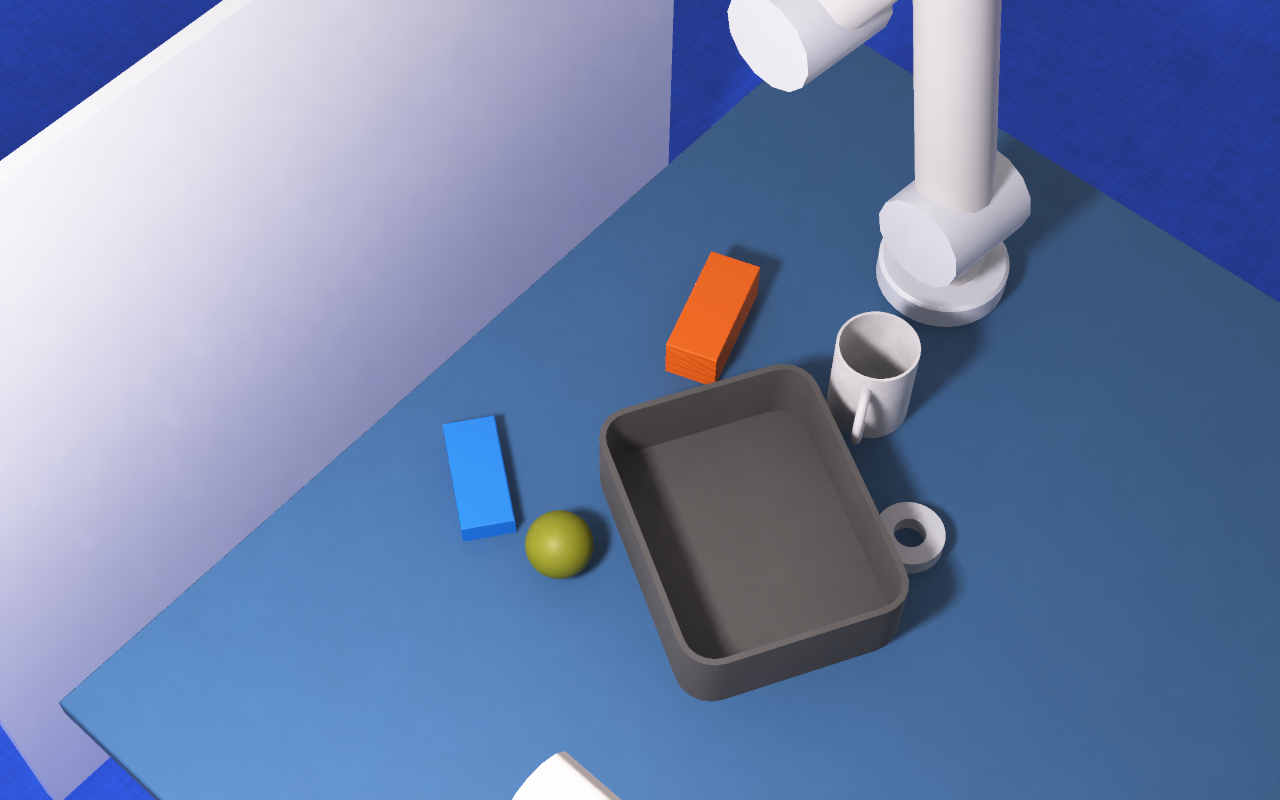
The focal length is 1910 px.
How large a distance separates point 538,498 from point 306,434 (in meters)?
0.575

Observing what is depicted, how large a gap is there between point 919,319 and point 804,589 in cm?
34.7

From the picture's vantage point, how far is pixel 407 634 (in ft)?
6.010

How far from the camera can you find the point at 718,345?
6.419ft

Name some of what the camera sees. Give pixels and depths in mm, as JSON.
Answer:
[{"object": "ball", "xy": [559, 544], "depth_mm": 1815}]

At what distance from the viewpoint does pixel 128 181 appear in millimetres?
1834

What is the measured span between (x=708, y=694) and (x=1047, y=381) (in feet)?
1.683

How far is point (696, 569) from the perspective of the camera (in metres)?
1.869

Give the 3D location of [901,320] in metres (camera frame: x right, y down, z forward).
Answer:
(0.261, -0.079, 1.907)

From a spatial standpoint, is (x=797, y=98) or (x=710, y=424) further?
(x=797, y=98)

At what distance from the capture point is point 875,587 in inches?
73.23

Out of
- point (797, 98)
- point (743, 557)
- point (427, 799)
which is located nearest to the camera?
point (427, 799)

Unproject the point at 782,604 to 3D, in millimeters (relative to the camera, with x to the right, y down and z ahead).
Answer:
(138, 198, 1849)

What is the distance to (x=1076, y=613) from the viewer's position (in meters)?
1.850

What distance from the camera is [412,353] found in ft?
8.155

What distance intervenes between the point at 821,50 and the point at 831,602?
527 mm

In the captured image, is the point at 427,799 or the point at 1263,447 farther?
the point at 1263,447

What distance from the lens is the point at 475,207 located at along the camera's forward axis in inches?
94.15
